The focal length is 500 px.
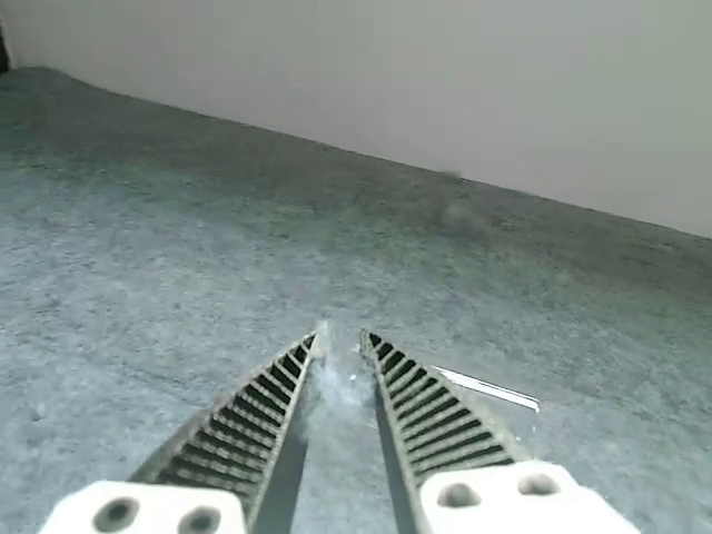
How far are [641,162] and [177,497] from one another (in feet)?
1.458

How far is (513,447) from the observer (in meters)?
0.087

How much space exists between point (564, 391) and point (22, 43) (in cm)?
58.7

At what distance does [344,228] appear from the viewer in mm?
369

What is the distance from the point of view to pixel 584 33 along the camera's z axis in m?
0.372

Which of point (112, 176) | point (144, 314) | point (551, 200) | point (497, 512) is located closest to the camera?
point (497, 512)

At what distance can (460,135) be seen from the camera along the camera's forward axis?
44.1 centimetres

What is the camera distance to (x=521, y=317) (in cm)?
31.9

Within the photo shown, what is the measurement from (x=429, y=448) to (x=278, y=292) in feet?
0.745

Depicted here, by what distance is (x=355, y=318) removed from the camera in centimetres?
29.9

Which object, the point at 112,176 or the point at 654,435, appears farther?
the point at 112,176

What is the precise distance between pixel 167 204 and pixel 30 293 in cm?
11.2

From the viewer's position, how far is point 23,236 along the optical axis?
319 mm

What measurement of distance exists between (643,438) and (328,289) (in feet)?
0.621

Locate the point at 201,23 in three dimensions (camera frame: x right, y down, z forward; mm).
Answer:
(-136, -215, 447)

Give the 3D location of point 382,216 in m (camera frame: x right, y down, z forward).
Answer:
(0.020, -0.039, 0.389)

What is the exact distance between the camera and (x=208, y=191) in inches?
15.16

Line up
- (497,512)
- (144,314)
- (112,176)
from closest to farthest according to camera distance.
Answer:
(497,512), (144,314), (112,176)

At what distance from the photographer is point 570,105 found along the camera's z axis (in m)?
0.402

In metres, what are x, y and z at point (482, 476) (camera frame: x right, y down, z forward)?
(0.020, 0.033, 0.078)

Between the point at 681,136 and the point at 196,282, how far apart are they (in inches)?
14.93

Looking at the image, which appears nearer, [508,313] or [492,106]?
[508,313]
